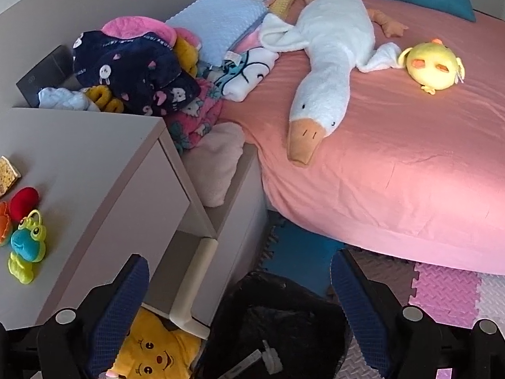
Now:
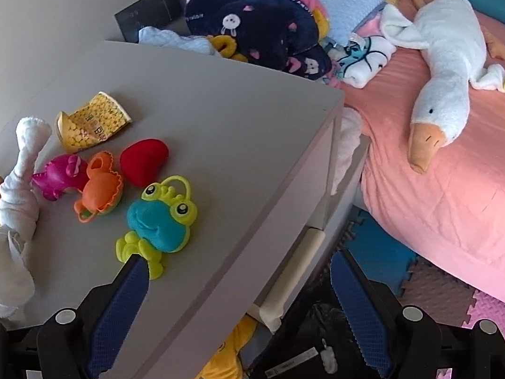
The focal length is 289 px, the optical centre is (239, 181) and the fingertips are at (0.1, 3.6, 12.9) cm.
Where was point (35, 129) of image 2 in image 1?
out of view
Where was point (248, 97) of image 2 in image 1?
[90, 142]
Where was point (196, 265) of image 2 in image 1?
[51, 268]
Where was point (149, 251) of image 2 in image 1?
[23, 263]
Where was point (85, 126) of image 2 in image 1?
out of view
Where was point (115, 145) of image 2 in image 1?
[9, 196]
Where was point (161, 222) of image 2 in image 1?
[25, 242]
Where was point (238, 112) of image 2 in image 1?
[82, 155]
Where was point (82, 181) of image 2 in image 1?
out of view
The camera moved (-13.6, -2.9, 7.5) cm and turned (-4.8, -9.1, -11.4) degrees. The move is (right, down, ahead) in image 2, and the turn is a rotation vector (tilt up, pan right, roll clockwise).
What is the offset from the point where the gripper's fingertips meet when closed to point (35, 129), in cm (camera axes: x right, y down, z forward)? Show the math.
Match in image 1: out of view, so can't triangulate
Depth ≈ 24.0 cm
Right of the camera ≈ -21.1 cm
Down from the camera ≈ -5.4 cm
Offset = (right, down, depth) - fingertips = (-21.1, -5.4, 24.0) - (0.1, 3.6, 12.9) = (-21.2, -9.0, 11.1) cm
Between the fingers? no
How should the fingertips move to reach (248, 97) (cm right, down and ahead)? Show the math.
Match in image 1: (90, 142)
Lens distortion: too large to triangulate
Depth ≈ 30.0 cm
Right of the camera ≈ 0.9 cm
Down from the camera ≈ -9.0 cm
Offset = (right, down, depth) - fingertips = (0.9, -9.0, 30.0) - (0.1, 3.6, 12.9) = (0.8, -12.6, 17.1) cm
Between the fingers? no
